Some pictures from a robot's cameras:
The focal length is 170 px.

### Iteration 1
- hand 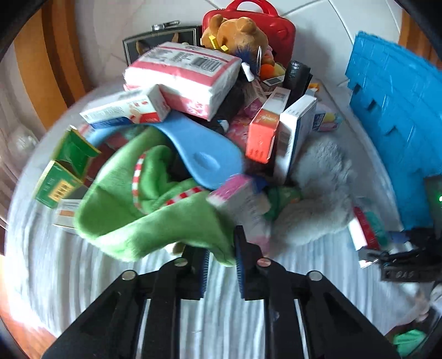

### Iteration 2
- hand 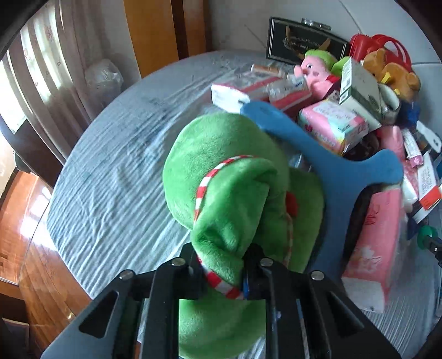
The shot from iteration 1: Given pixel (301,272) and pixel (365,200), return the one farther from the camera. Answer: Pixel (365,200)
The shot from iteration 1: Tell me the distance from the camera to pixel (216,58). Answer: ~147mm
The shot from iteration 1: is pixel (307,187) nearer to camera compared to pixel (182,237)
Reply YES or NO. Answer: NO
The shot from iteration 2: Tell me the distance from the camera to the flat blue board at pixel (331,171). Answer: ~145mm
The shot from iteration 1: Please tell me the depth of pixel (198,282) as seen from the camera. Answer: ~68mm
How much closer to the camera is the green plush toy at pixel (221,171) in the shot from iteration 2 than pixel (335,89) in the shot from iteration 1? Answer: 356mm
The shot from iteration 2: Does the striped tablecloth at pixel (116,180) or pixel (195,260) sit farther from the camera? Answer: The striped tablecloth at pixel (116,180)
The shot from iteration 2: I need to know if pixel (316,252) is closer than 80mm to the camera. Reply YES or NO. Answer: NO
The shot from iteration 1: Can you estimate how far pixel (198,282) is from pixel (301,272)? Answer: ~141mm
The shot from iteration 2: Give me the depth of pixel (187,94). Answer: ~312mm
